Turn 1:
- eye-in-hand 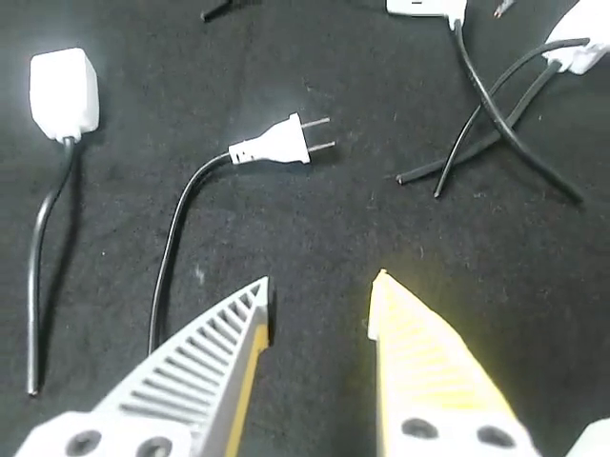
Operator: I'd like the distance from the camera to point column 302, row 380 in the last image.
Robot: around 168 millimeters
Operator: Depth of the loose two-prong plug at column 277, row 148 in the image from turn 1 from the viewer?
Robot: around 215 millimeters
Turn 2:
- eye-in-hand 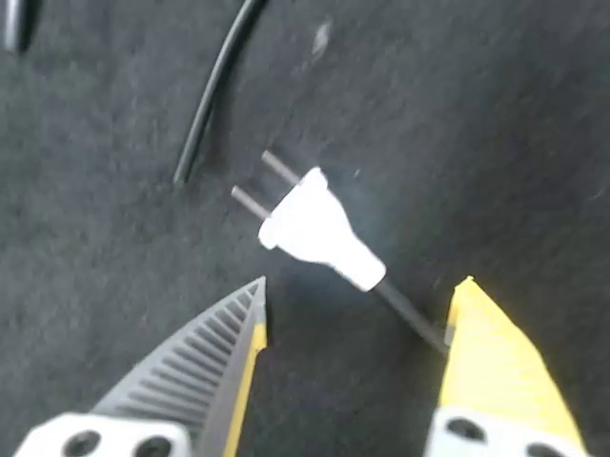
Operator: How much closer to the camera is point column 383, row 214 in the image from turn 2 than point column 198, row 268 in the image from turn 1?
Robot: 58 millimeters
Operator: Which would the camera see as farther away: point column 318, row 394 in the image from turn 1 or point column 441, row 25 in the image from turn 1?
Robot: point column 441, row 25 in the image from turn 1
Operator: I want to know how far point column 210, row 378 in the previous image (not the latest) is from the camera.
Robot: around 91 millimeters
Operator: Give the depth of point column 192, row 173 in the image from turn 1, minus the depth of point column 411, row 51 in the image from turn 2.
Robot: 100 millimeters
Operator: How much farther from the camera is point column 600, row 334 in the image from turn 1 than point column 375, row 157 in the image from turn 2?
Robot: 46 millimeters
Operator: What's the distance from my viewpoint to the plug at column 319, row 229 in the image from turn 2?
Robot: around 132 millimeters
